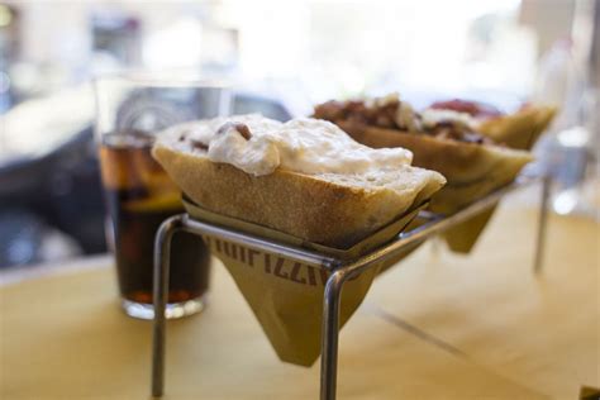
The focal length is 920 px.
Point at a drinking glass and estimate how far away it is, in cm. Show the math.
Position in the image: (151, 186)
Edge pixels: (143, 77), (153, 315)
Apparent size = √((153 − 143)² + (315 − 77)²) = 238 px
Real size ≈ 13.6 cm
Depth = focal length × real size / apparent size = 920 × 13.6 / 238 = 52.6 cm
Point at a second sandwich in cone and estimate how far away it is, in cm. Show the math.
Position in the image: (436, 152)
Edge pixels: (329, 101), (496, 187)
Apparent size = √((496 − 329)² + (187 − 101)²) = 188 px
Real size ≈ 10.3 cm
Depth = focal length × real size / apparent size = 920 × 10.3 / 188 = 50.4 cm
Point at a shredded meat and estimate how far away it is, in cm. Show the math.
Position in the image: (393, 120)
Edge pixels: (317, 105), (493, 142)
Apparent size = √((493 − 317)² + (142 − 105)²) = 180 px
Real size ≈ 9.8 cm
Depth = focal length × real size / apparent size = 920 × 9.8 / 180 = 50.1 cm
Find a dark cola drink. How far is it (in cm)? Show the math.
Position in the image: (143, 220)
Edge pixels: (115, 133), (176, 303)
Apparent size = √((176 − 115)² + (303 − 133)²) = 181 px
Real size ≈ 10.2 cm
Depth = focal length × real size / apparent size = 920 × 10.2 / 181 = 51.8 cm
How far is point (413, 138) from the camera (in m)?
0.496
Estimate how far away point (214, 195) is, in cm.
42.1
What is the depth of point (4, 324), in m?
0.513
